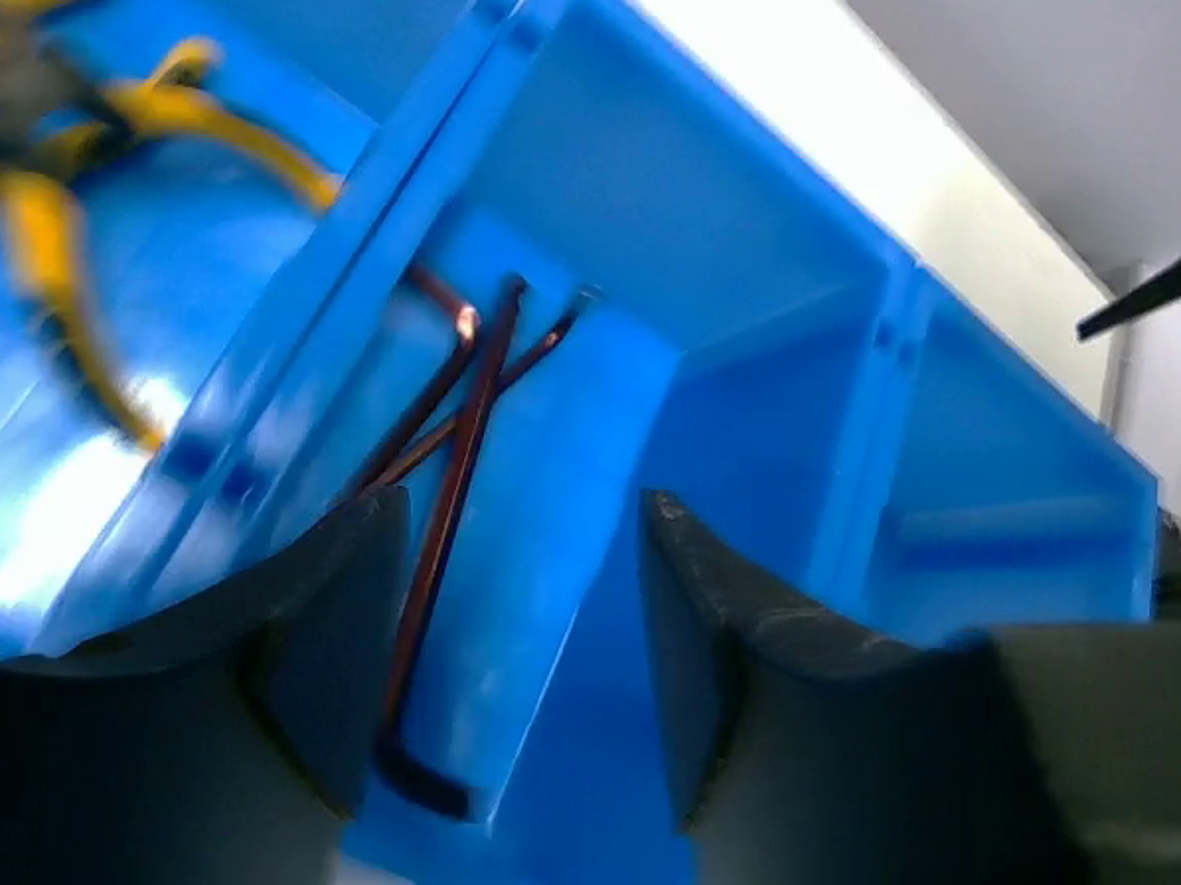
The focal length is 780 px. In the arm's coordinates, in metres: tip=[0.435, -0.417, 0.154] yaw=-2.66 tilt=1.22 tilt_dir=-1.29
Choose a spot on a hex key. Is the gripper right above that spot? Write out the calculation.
Hex key: at (415, 781)
Going straight down, the gripper lands at: (353, 562)
Gap right in the picture ≈ 0.026 m
Gap up in the picture ≈ -0.070 m
Picture right, in the arm's axes = (cos(yaw), sin(yaw)) = (cos(-2.66), sin(-2.66)) = (-0.886, -0.463)
Picture up, in the arm's axes = (-sin(yaw), cos(yaw)) = (0.463, -0.886)
Move = gap right · picture right + gap up · picture up = 0.026 · (-0.886, -0.463) + (-0.070) · (0.463, -0.886) = (-0.055, 0.050) m
Target = tip + move = (0.435, -0.417) + (-0.055, 0.050) = (0.380, -0.367) m
Length of the move = √((-0.055)² + 0.050²) = 0.074 m
Lined up (within 0.02 m)? 0.074 ≥ 0.02, so no
